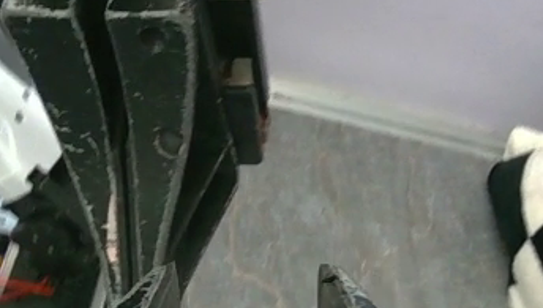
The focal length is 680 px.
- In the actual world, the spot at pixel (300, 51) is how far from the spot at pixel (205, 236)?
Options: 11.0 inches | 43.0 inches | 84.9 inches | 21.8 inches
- 21.8 inches
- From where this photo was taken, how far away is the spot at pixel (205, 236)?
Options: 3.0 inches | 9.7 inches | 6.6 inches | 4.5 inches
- 9.7 inches
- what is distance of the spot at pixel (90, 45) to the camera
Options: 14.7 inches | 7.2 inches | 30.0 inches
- 7.2 inches
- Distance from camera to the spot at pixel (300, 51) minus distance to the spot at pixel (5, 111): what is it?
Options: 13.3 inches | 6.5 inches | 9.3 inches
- 13.3 inches
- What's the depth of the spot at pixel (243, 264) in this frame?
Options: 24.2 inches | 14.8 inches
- 24.2 inches
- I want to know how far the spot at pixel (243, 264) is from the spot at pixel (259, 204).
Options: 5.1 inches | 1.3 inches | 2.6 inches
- 2.6 inches
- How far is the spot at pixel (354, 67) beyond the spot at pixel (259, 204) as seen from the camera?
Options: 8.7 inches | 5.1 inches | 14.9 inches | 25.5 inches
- 5.1 inches
